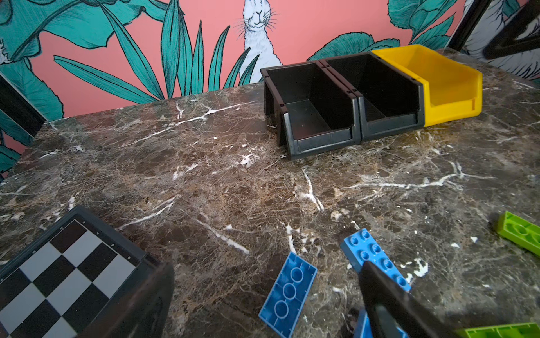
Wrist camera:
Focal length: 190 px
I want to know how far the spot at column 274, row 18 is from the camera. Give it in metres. 0.447 m
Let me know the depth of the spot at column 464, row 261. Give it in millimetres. 216 mm
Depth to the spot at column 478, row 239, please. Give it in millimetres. 229 mm
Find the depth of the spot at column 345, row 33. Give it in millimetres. 519 mm
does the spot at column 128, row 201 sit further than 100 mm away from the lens yes
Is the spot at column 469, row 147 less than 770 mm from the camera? yes
